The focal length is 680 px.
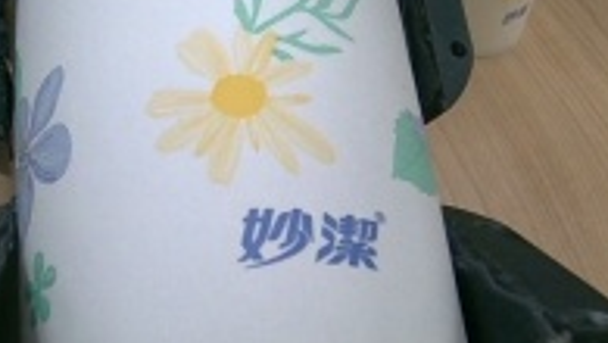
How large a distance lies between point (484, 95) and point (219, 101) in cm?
26.8

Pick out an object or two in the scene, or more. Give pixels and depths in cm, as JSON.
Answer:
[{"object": "white flower-printed paper cup", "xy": [238, 204], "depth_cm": 6.8}]

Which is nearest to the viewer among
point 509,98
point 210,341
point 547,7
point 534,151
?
point 210,341

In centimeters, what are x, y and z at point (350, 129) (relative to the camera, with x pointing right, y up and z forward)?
(0.5, 0.4, 7.7)

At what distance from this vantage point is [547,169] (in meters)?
0.29

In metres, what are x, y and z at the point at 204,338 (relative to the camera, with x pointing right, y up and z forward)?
(-0.009, -0.016, 0.063)

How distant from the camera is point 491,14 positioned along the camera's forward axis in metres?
0.33

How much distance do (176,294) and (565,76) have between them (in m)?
0.30

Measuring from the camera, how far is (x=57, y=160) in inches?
2.93

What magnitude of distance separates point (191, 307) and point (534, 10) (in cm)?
34.0

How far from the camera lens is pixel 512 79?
0.33 metres

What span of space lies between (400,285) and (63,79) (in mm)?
45

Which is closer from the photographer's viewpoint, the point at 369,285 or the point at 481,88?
the point at 369,285

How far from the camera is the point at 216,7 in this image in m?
0.08

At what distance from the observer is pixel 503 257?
8.4 cm

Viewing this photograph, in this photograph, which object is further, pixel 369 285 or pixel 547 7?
pixel 547 7

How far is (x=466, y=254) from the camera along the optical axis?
0.09 metres

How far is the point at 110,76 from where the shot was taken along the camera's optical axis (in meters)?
0.07
